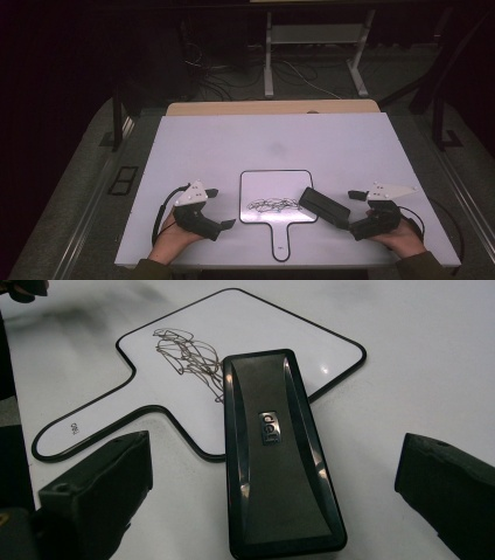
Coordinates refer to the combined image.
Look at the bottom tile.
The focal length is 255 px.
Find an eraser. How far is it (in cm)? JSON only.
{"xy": [274, 449], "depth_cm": 12.8}
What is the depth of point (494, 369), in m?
0.184
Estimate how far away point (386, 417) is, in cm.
16.9
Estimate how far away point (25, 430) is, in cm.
20.7
